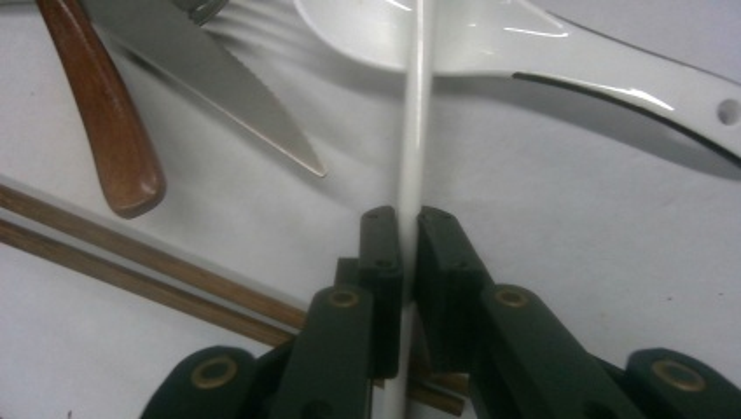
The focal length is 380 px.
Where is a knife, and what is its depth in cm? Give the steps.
Position in the image: (147, 25)
Edge pixels: (198, 95), (227, 53)
Size in pixels = sqrt((227 - 198)^2 + (95 - 53)^2) = 51 px
True size ≈ 1.5 cm
Depth = focal length * true size / size in pixels = 380 * 1.5 / 51 = 11.2 cm
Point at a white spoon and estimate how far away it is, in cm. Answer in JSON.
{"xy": [500, 39], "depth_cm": 9.7}
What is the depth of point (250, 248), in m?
0.12
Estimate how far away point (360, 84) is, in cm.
11.7
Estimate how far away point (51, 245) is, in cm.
13.0
